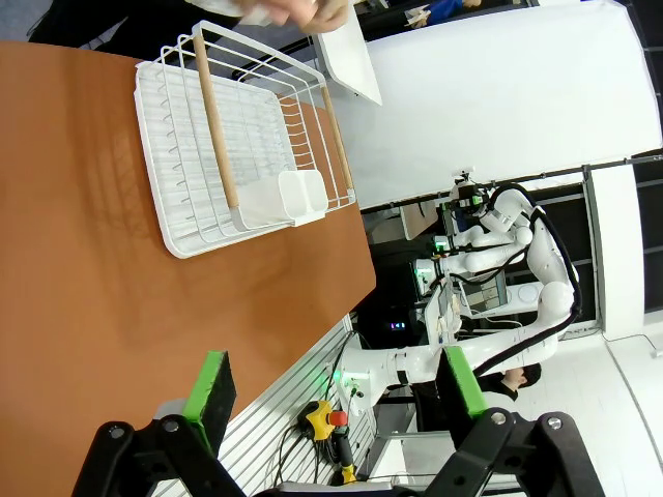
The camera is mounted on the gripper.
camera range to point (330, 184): 3.4 feet.
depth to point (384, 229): 9.6 feet.
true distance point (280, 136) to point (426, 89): 3.4 feet.
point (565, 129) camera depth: 4.6 feet.
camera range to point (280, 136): 2.7 feet.
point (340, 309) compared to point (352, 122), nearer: Point (340, 309).
